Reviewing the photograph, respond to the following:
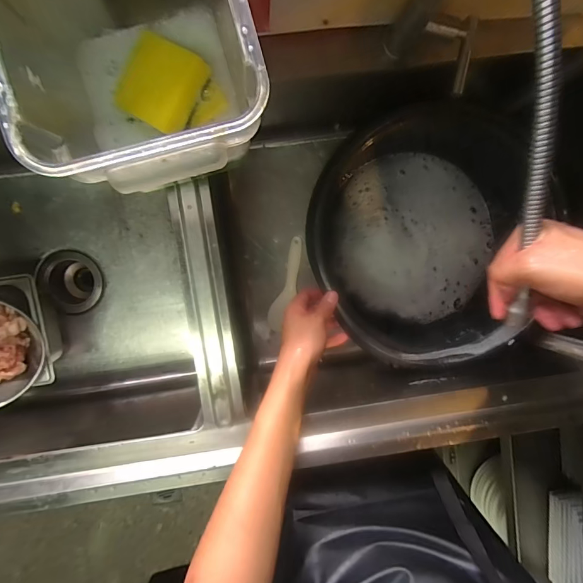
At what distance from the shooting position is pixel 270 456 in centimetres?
39.4

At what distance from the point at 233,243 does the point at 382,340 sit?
301 millimetres

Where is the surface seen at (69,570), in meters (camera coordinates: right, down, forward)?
(-0.810, 1.015, 1.367)

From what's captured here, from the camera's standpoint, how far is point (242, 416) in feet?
1.566

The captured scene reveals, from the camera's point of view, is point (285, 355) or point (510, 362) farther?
point (510, 362)

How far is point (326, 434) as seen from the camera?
0.483 meters

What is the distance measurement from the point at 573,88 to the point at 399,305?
0.397 meters

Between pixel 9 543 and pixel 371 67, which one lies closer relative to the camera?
pixel 371 67

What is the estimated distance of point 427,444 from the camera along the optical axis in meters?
0.493

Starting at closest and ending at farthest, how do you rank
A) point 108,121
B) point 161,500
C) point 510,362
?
1. point 108,121
2. point 510,362
3. point 161,500

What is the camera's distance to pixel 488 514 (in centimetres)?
105.4

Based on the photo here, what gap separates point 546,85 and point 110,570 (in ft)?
6.057

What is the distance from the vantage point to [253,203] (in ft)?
2.206

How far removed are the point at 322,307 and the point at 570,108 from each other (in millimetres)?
451

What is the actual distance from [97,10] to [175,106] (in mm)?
123

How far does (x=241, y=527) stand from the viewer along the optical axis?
360 mm

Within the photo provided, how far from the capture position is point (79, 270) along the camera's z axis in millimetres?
739

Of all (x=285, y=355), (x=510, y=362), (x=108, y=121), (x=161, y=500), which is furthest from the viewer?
(x=161, y=500)

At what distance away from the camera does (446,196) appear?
0.678m

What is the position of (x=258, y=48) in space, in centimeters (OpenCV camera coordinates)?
(-2.3, -16.6, 25.6)

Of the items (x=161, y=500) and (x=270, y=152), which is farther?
(x=161, y=500)

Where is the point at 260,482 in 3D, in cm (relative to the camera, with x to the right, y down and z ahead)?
(-3.1, 19.4, 38.1)

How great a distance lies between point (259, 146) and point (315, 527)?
0.588 meters
